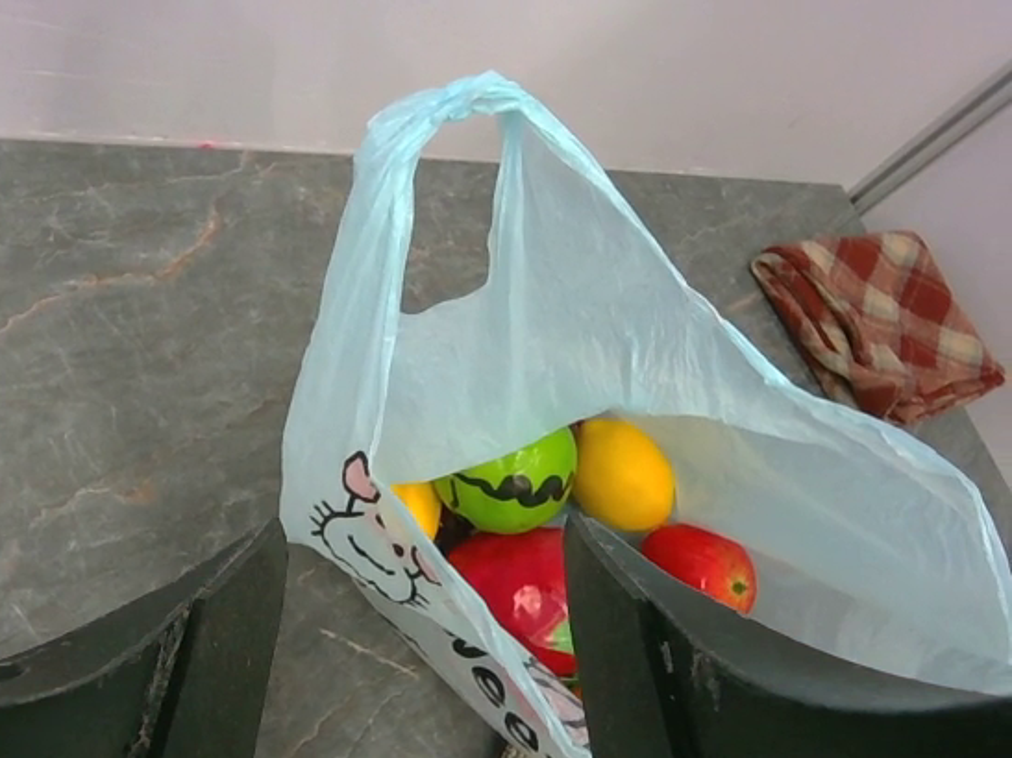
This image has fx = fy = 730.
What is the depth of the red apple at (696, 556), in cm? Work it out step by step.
Actual span: about 6.7 cm
Edge pixels: (654, 533), (756, 588)
Span in the image = sqrt((756 - 654)^2 + (588 - 533)^2) = 116 px
Distance from the camera = focal length * actual span / span in the image = 730 * 6.7 / 116 = 42.2 cm
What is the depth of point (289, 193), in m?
0.555
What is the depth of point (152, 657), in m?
0.082
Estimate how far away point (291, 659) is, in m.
0.424
